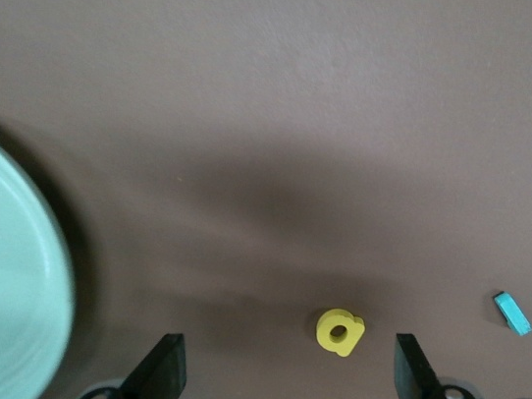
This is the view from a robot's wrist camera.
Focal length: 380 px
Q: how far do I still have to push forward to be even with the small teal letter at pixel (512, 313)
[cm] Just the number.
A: 5.7
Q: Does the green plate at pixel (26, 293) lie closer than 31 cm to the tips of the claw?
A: yep
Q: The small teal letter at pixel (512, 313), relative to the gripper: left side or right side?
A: right
